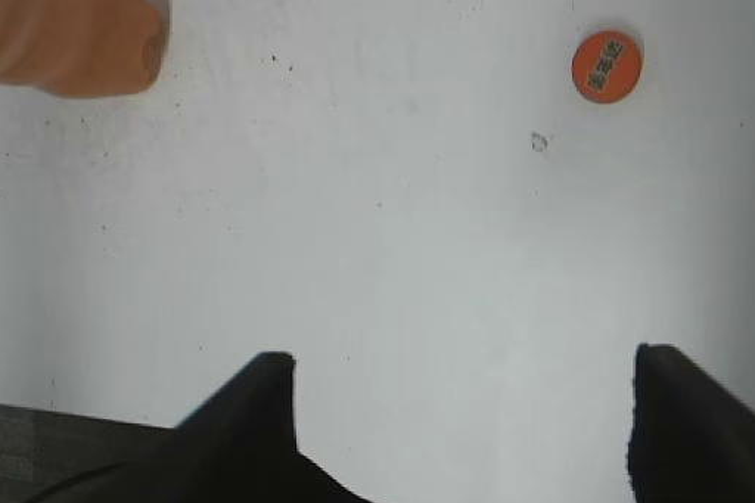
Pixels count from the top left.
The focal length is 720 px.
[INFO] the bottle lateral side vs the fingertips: left
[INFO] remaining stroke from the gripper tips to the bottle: 0.22 metres
